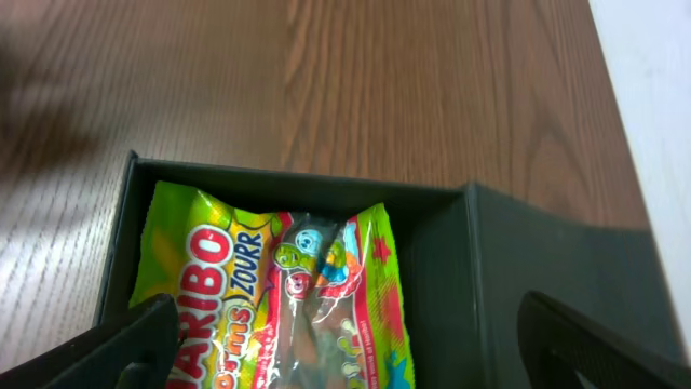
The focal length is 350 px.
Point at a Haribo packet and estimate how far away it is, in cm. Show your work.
Pixel: (279, 279)
Endpoints: (135, 284), (400, 285)
Apparent size = sqrt((400 - 135)^2 + (285 - 284)^2) = 265 px
Physical size ≈ 15.1 cm
Distance = focal length * physical size / apparent size = 350 * 15.1 / 265 = 19.9 cm
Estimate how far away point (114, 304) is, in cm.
16.2
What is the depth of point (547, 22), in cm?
38.2
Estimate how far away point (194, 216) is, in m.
0.20
